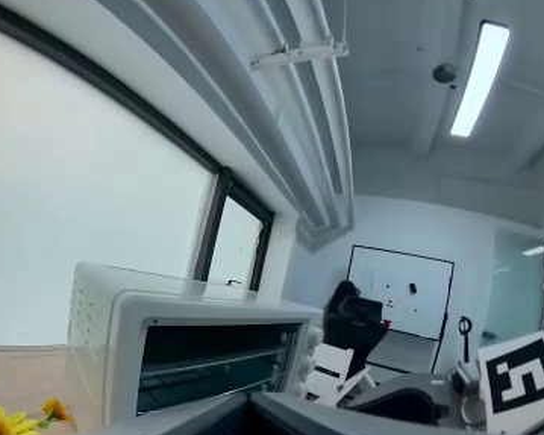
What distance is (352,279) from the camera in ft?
8.591

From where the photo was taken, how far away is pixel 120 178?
39.40 inches

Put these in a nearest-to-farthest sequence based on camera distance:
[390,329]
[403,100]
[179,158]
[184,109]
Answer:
[184,109], [179,158], [390,329], [403,100]

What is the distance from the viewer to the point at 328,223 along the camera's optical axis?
3077mm

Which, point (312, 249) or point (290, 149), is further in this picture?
point (312, 249)

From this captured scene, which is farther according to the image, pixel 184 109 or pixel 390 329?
pixel 390 329

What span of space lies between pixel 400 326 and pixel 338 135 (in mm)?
2133

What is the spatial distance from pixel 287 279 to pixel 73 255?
190.6 cm

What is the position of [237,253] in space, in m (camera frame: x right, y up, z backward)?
(-0.305, -0.316, -1.982)

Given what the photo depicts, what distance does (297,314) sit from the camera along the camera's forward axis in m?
0.377

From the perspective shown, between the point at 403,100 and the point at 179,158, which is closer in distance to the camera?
the point at 179,158

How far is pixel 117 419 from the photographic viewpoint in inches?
4.73

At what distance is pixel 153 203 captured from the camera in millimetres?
1196

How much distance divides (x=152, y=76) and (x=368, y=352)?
7.569 ft

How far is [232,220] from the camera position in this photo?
1.894 metres

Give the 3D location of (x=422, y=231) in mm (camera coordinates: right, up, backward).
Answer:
(1910, -95, -2732)

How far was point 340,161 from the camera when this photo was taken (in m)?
1.722

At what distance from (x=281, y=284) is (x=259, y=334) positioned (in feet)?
6.295

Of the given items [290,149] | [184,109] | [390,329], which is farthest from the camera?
[390,329]

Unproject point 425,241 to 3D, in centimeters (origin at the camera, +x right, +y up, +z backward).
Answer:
(192.6, -22.0, -266.7)

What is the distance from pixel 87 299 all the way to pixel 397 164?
3701 mm

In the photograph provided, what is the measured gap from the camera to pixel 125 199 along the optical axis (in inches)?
40.45

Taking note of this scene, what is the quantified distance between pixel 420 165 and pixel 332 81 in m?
2.690
